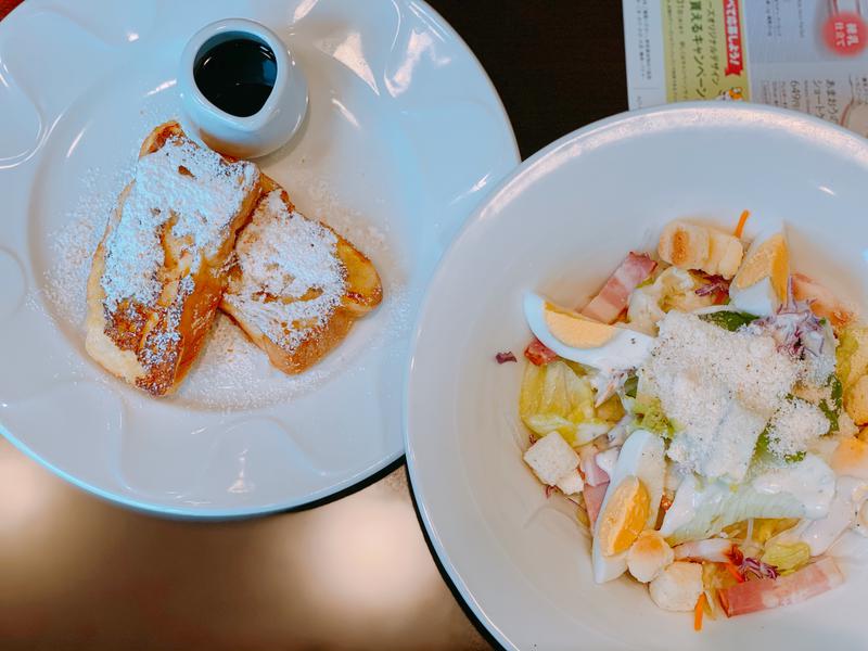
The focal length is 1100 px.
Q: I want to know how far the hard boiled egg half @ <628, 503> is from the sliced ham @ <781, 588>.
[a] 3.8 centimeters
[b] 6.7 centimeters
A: b
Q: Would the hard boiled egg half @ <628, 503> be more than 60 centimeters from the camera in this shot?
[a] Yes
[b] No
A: b
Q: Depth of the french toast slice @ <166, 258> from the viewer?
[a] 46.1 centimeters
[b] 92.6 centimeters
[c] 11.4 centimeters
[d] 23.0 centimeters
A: a
